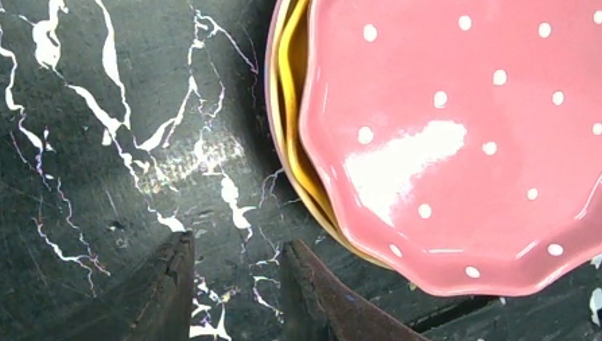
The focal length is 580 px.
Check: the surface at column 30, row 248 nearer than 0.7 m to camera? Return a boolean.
True
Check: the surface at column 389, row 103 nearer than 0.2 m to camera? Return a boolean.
False
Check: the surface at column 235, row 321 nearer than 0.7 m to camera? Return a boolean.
True
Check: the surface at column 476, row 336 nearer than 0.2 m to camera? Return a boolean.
False
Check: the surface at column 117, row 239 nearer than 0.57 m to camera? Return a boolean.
True
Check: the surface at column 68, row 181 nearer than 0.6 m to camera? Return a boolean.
True
